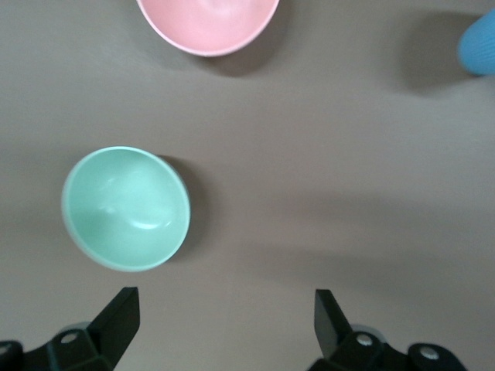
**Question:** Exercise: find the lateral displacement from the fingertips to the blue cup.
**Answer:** 0.224 meters to the right.

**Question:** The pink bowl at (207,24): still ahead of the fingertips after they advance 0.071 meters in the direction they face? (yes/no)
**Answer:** Yes.

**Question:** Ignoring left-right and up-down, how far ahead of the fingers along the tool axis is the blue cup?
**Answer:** 0.128 meters.

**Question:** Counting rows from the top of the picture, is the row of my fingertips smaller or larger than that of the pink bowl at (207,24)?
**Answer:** Larger.

